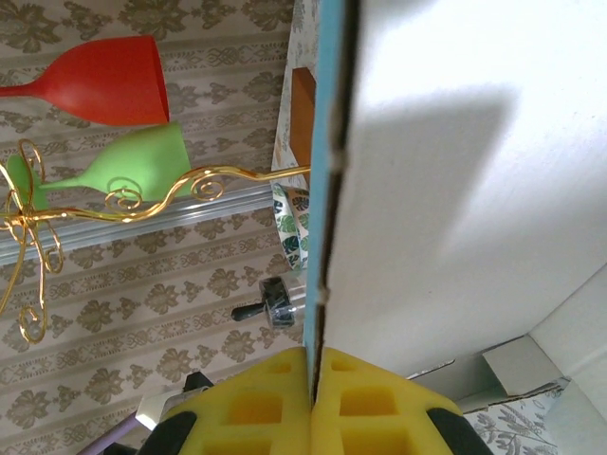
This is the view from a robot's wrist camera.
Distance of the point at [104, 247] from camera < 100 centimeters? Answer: Yes.
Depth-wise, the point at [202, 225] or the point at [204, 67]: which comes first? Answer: The point at [204, 67].
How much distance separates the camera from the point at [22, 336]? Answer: 73.6 centimeters.
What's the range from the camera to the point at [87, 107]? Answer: 33.9 centimeters.
